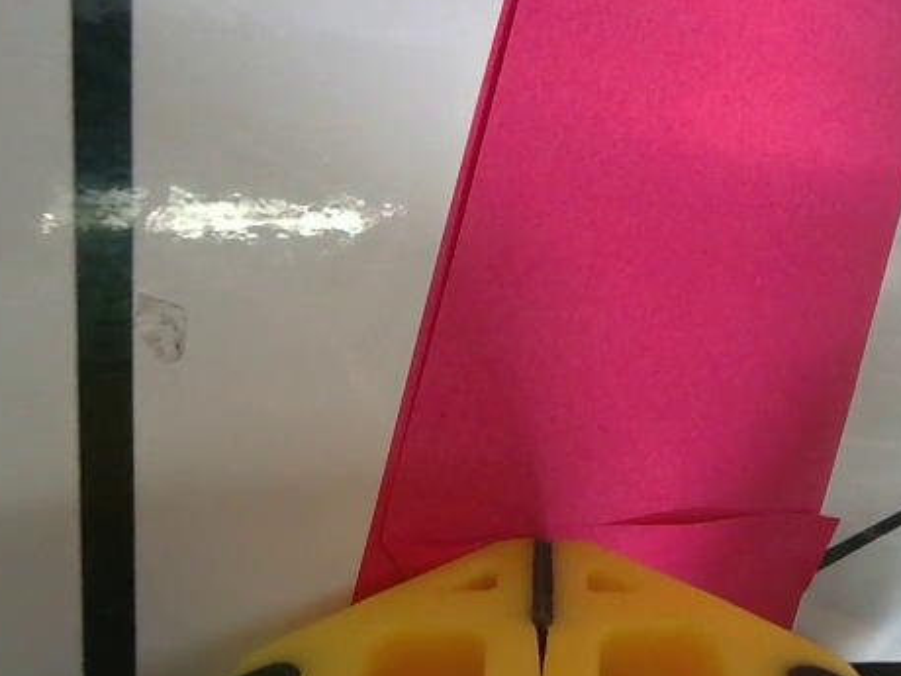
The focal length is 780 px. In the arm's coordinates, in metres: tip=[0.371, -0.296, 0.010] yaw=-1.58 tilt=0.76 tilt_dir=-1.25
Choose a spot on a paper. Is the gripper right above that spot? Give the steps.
Paper: at (727, 16)
Going straight down, the gripper lands at: (530, 570)
Gap right in the image ≈ 0.032 m
Gap up in the image ≈ 0.067 m
Image right, in the arm's axes = (cos(yaw), sin(yaw)) = (cos(-1.58), sin(-1.58)) = (-0.009, -1.000)
Image up, in the arm's axes = (-sin(yaw), cos(yaw)) = (1.000, -0.009)
Move = gap right × image right + gap up × image up = 0.032 × (-0.009, -1.000) + 0.067 × (1.000, -0.009) = (0.067, -0.033) m
New position = tip + move = (0.371, -0.296) + (0.067, -0.033) = (0.438, -0.329) m
Distance to move = √(0.067² + (-0.033)²) = 0.075 m
Lined up (within 0.02 m)? 0.075 ≥ 0.02, so no
